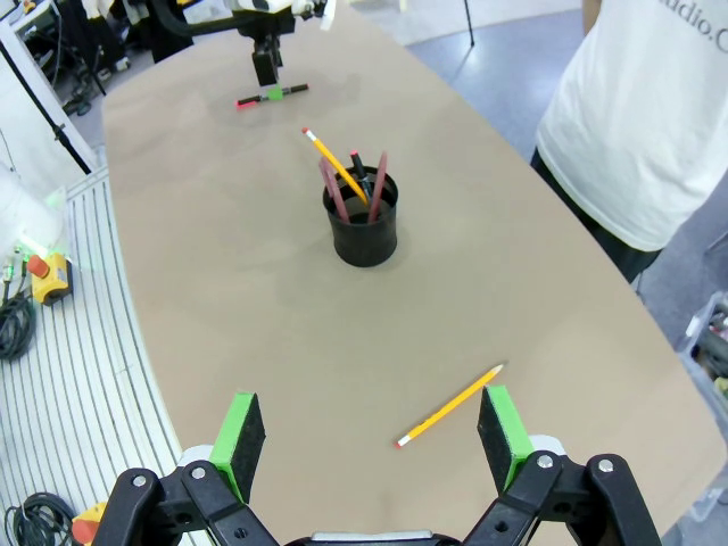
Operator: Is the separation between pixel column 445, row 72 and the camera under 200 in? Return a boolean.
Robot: True
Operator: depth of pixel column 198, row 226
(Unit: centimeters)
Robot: Around 56.3 cm
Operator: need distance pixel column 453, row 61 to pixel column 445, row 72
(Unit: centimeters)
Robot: Around 12.0 cm
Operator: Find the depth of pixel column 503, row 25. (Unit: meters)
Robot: Around 2.299 m
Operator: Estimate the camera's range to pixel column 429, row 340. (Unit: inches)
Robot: Around 18.6 in
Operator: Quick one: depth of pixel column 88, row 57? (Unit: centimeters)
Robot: Around 207.4 cm
